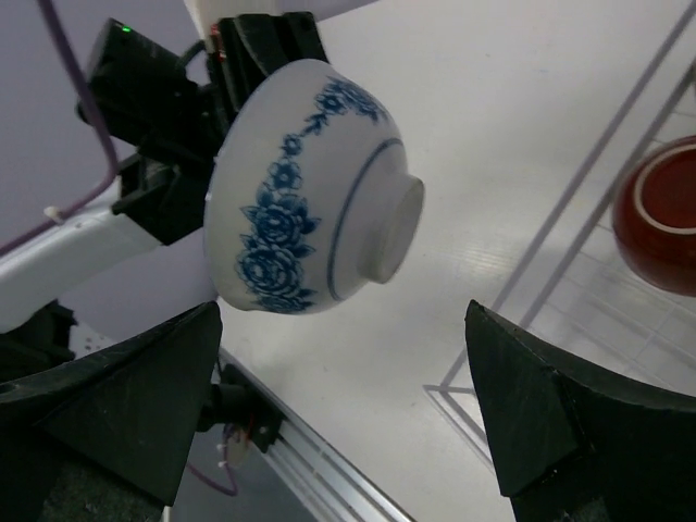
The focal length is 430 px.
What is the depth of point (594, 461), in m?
0.069
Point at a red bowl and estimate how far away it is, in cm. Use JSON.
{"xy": [656, 198], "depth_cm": 27.4}
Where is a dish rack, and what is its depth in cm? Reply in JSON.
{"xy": [593, 309], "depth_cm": 38.6}
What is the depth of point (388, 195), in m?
0.163
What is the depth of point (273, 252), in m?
0.153
